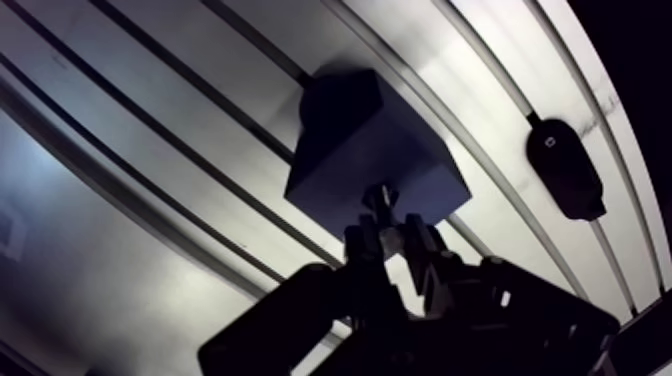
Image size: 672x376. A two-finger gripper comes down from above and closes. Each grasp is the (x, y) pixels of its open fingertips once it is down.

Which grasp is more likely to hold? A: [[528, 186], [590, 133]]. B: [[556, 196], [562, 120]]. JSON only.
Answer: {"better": "A", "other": "finger_hits_object"}

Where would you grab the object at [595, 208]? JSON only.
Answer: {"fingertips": [[530, 191], [589, 129]]}

